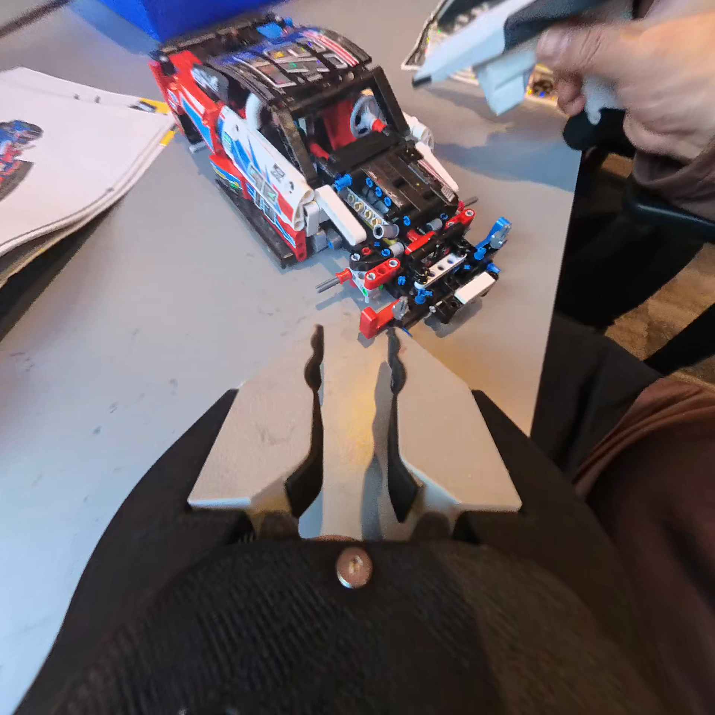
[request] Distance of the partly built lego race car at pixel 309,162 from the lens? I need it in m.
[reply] 0.168
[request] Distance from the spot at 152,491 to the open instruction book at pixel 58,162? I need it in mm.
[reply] 312
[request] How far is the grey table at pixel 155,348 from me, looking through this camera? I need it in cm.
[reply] 17.7
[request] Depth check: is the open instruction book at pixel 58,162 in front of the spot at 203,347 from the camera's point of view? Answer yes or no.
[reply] no
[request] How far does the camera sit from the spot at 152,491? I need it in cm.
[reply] 6.5
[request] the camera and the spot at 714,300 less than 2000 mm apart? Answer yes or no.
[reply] yes
